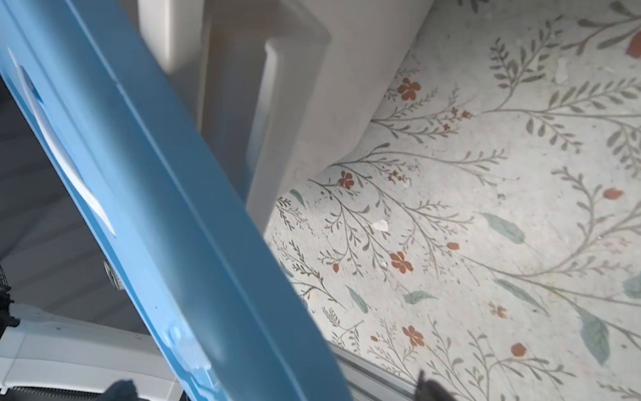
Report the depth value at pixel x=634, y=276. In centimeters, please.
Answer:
18.5 cm.
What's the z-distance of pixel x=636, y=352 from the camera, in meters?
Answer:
0.196 m.
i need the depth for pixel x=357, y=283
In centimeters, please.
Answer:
32.8 cm.
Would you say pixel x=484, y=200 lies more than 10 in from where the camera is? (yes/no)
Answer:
No.
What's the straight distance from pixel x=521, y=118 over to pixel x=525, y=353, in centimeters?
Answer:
13.8 cm.
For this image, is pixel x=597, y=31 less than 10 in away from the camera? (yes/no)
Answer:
Yes.
